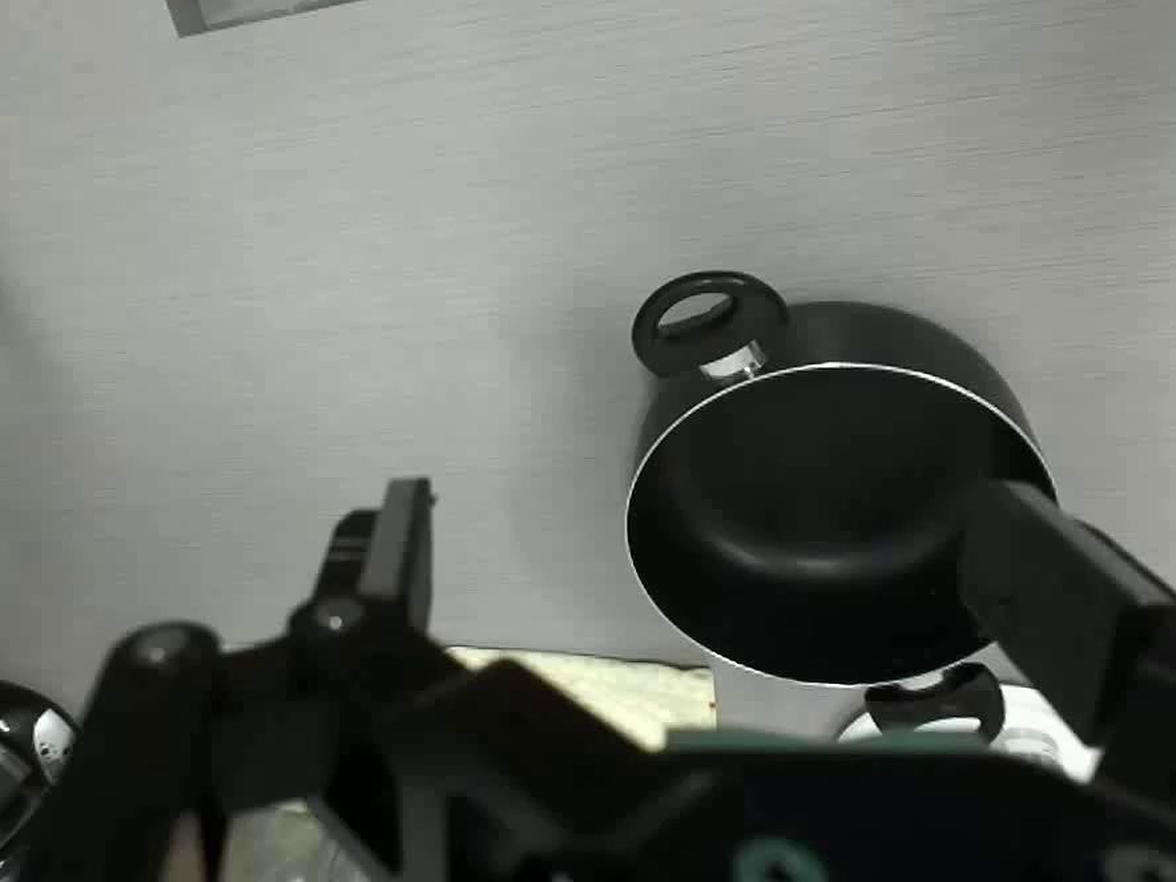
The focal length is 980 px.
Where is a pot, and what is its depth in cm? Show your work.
Position in the image: (832, 418)
Edges: (778, 676), (868, 305)
Size in the image = sqrt((868 - 778)^2 + (676 - 305)^2) = 382 px
Physical size ≈ 25.6 cm
Distance = focal length * physical size / size in the image = 980 * 25.6 / 382 = 65.7 cm
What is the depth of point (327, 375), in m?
0.737
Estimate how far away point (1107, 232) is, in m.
0.562
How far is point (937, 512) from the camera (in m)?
0.674
